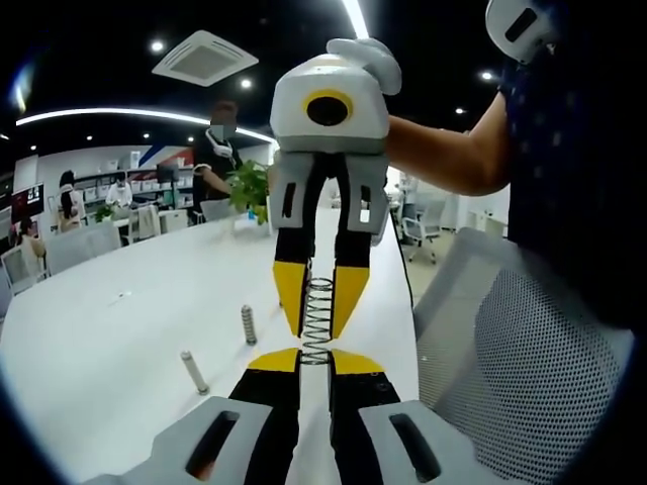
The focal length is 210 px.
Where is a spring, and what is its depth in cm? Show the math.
Pixel: (313, 323)
Endpoints: (304, 320), (329, 322)
Apparent size = sqrt((329 - 304)**2 + (322 - 320)**2) = 25 px
Actual size ~ 1.6 cm
Depth = focal length * actual size / apparent size = 210 * 1.6 / 25 = 13.4 cm
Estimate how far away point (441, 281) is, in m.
0.301
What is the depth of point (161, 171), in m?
3.011
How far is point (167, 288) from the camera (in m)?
0.392
